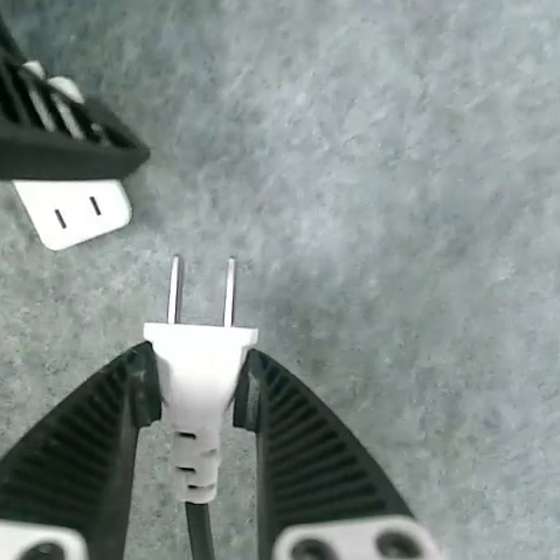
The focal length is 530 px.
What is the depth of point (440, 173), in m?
0.214
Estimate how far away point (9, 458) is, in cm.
8.6
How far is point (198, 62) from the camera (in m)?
0.183
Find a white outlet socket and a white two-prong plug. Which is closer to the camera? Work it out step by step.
White outlet socket: at (74, 213), depth: about 17.1 cm
White two-prong plug: at (198, 346), depth: about 11.5 cm
Depths: 11.5 < 17.1
Answer: white two-prong plug
